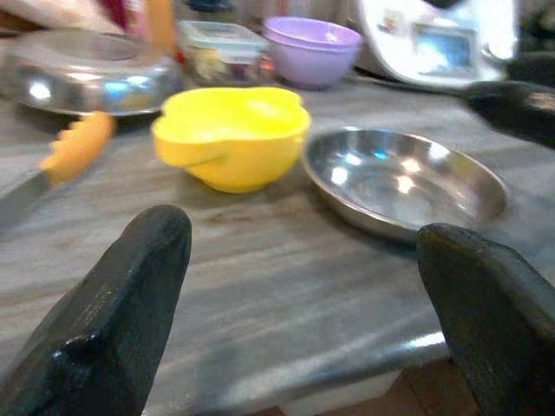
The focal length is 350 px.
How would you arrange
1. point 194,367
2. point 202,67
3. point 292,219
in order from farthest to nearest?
1. point 202,67
2. point 292,219
3. point 194,367

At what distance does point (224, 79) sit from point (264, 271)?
13.09 inches

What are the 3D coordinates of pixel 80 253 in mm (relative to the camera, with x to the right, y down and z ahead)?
(-110, 26, 192)

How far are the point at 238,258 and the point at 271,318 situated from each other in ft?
0.15

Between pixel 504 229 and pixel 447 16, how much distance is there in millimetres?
430

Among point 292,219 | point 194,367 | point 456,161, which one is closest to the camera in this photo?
point 194,367

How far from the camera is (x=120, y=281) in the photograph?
64 millimetres

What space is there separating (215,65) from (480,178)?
332 mm

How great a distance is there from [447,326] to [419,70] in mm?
542

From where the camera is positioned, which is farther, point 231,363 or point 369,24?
point 369,24

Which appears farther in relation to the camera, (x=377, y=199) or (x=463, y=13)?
(x=463, y=13)

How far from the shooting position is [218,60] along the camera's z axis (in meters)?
0.44

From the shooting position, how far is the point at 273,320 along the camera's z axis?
172mm

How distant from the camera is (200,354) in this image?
152 mm

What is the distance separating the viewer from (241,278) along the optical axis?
19.2 cm

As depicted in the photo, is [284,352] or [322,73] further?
[322,73]

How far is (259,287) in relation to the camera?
0.616 feet

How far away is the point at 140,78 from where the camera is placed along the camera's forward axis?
30.9cm

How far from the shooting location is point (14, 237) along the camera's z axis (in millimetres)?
192

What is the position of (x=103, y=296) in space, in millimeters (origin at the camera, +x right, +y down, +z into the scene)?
(-31, 16, 61)

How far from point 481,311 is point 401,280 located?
0.14m

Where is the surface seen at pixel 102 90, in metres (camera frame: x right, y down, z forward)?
(-0.148, -0.097, 0.291)

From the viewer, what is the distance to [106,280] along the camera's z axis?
0.06 metres
